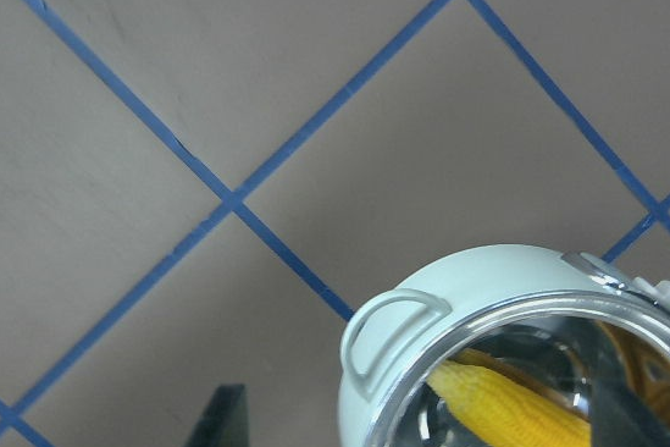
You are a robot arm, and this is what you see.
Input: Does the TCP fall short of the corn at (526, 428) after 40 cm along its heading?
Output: Nope.
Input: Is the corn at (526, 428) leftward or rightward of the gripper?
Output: Right, as far as I can tell.
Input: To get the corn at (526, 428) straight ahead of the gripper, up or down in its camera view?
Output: Down, toward the corn at (526, 428).
